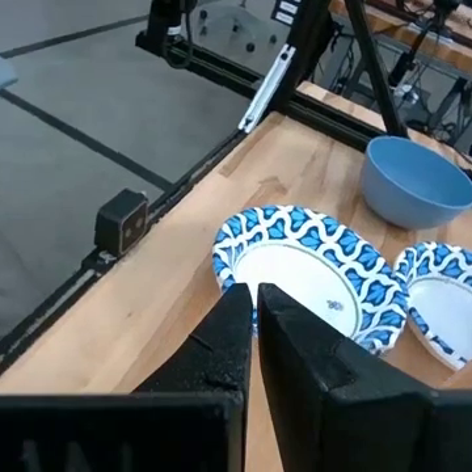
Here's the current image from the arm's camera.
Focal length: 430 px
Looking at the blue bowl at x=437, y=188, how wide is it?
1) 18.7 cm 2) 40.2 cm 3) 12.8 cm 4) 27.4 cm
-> 3) 12.8 cm
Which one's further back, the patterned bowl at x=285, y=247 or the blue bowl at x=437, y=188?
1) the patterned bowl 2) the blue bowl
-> 2) the blue bowl
